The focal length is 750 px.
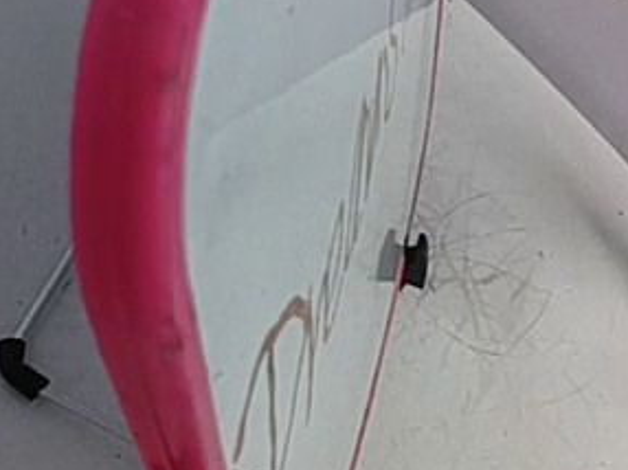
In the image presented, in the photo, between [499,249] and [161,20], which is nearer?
[161,20]

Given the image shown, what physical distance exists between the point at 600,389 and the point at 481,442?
137 mm

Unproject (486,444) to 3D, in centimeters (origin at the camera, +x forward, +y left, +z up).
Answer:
(40.1, -9.7, -11.7)

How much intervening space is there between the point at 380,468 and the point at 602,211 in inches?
14.22

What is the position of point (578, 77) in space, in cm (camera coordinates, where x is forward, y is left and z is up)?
(70.0, -26.5, 14.9)

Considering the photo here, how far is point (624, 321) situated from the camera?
21.52 inches

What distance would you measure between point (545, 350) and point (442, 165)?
0.143 m

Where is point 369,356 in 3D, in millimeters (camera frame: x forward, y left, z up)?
(382, -29, -63)

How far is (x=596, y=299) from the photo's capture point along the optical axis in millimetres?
537

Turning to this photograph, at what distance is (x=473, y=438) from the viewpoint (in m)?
0.399

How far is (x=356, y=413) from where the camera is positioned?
0.364 m

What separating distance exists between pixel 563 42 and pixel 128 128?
710 millimetres

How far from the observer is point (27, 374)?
10.81 inches

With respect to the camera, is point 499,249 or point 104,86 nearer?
point 104,86

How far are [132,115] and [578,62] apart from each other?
2.353 ft

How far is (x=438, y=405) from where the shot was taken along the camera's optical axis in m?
0.395

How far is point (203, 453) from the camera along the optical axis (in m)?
0.069

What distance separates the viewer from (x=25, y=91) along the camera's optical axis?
342mm

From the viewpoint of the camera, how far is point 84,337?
0.300 m

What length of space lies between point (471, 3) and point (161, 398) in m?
0.701
